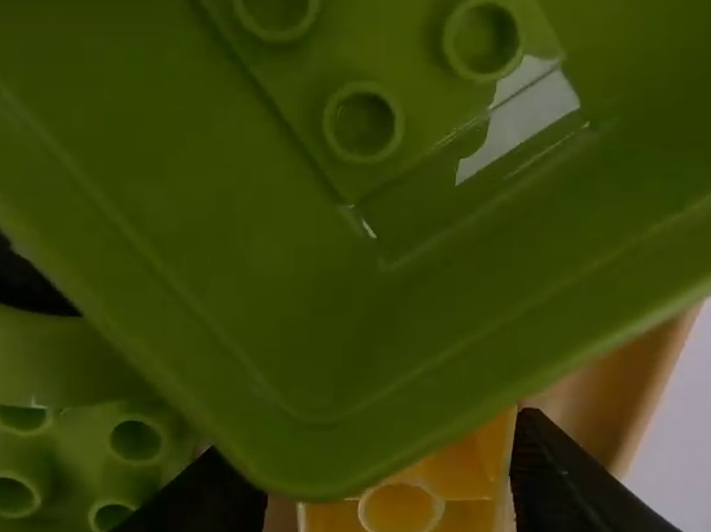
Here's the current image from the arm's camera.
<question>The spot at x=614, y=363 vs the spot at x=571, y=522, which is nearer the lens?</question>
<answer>It's the spot at x=571, y=522.</answer>
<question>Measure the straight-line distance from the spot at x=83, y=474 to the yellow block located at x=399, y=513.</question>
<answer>I get 4.8 cm.</answer>
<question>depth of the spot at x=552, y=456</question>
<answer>Around 7.3 cm.</answer>
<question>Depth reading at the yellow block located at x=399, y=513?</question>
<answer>Estimated at 8.1 cm.</answer>
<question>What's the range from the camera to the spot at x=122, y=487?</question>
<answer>7.5 cm, roughly.</answer>
